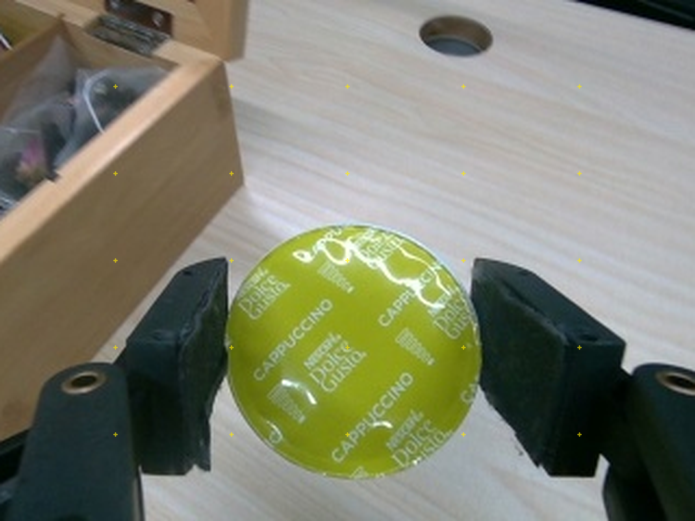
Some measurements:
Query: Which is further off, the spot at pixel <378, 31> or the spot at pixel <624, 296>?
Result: The more distant is the spot at pixel <378, 31>.
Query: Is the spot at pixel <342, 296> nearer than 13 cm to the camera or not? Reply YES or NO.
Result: YES
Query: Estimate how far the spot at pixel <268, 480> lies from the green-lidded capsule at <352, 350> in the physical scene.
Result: About 11 cm, straight-line.
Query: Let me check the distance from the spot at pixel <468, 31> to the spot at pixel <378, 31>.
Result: That's roughly 7 cm.
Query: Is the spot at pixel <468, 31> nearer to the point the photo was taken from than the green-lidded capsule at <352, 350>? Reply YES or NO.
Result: NO
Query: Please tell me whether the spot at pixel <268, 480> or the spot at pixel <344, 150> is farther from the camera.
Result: The spot at pixel <344, 150> is the farther one.
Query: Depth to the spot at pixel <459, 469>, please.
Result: It's roughly 18 cm from the lens.
